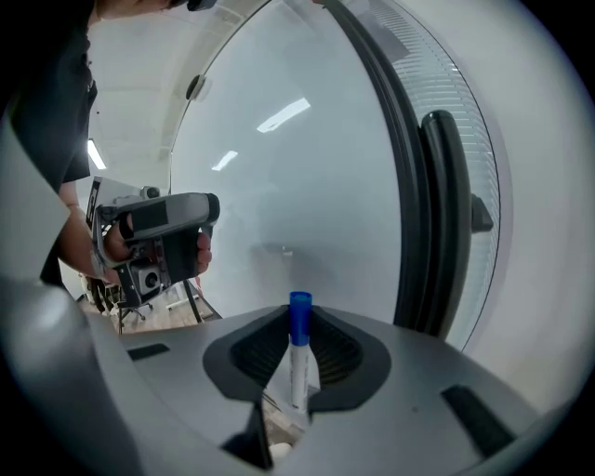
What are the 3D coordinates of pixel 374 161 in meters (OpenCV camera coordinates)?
(0.056, -0.056, 0.091)

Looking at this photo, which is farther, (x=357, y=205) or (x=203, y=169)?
(x=203, y=169)

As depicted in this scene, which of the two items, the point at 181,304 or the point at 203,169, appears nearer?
the point at 203,169

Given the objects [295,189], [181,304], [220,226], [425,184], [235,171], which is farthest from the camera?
[181,304]

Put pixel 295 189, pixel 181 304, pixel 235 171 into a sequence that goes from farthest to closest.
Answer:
pixel 181 304 > pixel 235 171 > pixel 295 189

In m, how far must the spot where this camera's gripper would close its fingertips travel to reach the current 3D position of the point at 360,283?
0.061

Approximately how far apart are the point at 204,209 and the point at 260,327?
0.097m

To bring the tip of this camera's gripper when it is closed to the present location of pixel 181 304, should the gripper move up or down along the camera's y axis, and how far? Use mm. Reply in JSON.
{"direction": "down", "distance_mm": 848}

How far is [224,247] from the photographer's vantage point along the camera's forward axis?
0.861 feet

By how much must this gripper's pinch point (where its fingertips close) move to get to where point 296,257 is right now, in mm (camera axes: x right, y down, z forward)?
(3, -29, 46)

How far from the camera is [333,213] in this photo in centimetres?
11.9

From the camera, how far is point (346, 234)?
0.375ft

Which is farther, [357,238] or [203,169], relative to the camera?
[203,169]

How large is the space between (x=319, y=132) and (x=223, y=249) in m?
0.264

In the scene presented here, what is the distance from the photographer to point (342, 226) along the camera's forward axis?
0.379 ft

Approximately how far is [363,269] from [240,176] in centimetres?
20.5

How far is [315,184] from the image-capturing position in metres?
0.124

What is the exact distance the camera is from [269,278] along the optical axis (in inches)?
7.42

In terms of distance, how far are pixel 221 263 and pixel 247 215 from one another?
0.533 ft

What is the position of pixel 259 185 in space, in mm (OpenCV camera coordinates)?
(-51, -65, 170)

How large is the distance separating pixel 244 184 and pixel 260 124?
0.087 m

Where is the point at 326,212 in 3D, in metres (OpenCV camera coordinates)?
(0.024, -0.021, 0.122)

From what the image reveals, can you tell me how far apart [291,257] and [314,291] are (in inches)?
1.76

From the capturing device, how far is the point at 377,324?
0.229 ft

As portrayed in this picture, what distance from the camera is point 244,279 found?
232mm

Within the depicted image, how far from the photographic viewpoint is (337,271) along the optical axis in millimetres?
124

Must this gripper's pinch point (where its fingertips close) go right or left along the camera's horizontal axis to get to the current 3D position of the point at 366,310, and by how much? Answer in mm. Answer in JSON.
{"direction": "right", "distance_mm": 68}
